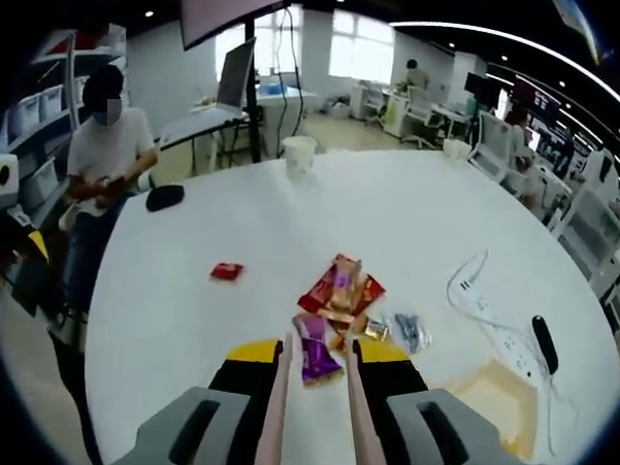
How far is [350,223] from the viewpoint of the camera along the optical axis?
14.54 inches

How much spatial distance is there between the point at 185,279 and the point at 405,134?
150.97 inches

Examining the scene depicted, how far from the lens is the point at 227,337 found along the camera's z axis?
21.7 centimetres

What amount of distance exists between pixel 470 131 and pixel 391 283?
376.6 cm

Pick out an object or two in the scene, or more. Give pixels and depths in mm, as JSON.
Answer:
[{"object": "purple snack", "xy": [317, 359], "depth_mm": 188}, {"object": "table", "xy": [397, 221], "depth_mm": 379}]

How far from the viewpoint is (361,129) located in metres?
3.530

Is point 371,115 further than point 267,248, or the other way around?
point 371,115

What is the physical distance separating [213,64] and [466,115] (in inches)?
170.06

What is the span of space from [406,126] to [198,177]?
11.787 ft

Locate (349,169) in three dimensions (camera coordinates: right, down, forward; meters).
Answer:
(0.097, -0.158, 0.525)

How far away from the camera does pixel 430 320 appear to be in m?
0.233

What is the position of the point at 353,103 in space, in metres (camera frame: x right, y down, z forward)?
(0.874, -2.695, 3.925)

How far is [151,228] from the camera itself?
1.151 ft

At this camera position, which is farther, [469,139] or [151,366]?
[469,139]

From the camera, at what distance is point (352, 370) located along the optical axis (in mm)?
78

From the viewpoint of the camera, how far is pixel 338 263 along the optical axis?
26.7 cm

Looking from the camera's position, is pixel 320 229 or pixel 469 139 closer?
pixel 320 229

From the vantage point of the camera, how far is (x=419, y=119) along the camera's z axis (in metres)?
2.682
